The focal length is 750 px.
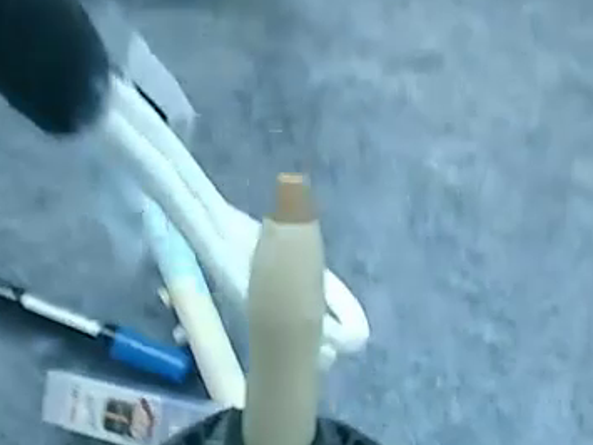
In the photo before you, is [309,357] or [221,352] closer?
[309,357]

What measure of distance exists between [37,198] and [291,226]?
182 mm

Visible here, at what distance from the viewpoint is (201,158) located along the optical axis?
10.23 inches

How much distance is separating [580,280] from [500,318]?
2.6 cm

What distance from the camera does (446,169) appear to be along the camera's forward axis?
0.793 ft

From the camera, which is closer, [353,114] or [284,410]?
[284,410]

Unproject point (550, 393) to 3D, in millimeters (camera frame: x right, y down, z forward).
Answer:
(74, 50, 215)

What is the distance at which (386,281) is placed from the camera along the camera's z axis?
0.769 feet

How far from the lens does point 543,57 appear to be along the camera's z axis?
24.6 cm

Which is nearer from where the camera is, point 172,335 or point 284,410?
point 284,410

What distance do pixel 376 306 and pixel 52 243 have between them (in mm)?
114

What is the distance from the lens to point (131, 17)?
11.11 inches

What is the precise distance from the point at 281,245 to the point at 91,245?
0.539 feet

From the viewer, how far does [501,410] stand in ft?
0.71

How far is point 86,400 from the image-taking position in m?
0.23

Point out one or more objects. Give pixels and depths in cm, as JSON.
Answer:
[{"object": "beige pen", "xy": [281, 312], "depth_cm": 11.0}]

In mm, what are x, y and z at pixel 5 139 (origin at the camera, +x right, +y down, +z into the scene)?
(-104, -29, 278)

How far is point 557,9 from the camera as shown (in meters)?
0.25
